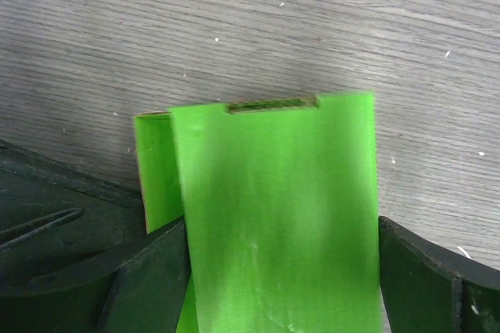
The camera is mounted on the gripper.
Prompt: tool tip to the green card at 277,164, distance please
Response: 3.6 cm

